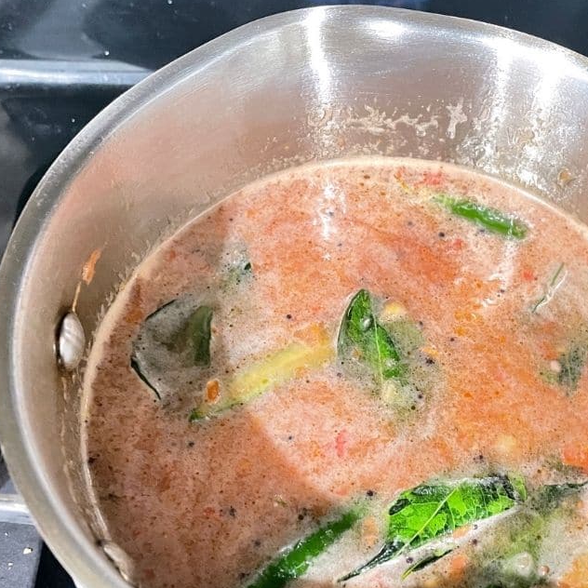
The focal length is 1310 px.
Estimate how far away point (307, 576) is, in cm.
33.1
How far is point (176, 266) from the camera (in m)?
0.381
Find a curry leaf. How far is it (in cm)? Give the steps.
Location: (441, 512)
Edge pixels: (340, 579), (519, 480)
Apparent size = √((519 − 340)² + (579 − 480)²) = 205 px
Physical size ≈ 5.3 cm
Distance = focal length × physical size ÷ apparent size = 1310 × 5.3 ÷ 205 = 33.9 cm
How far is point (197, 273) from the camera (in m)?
0.380
